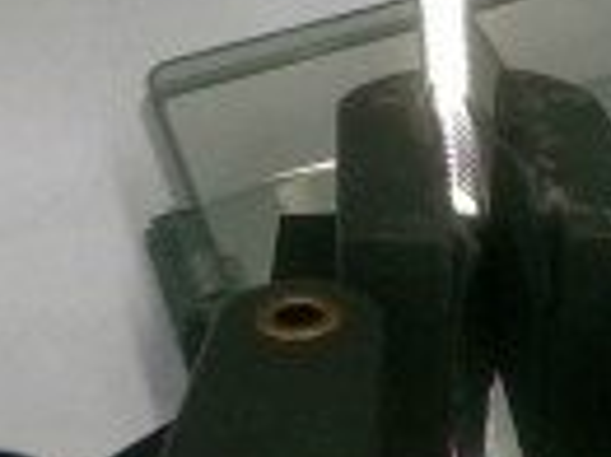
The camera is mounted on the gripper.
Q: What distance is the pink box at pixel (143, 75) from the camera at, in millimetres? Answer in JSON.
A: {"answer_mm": null}
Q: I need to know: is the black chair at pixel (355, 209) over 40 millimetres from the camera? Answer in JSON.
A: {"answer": null}
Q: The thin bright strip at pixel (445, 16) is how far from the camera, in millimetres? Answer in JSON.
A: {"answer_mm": 102}
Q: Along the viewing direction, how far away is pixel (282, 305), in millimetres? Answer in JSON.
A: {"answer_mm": 76}
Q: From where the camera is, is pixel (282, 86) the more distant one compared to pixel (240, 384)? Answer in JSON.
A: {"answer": true}
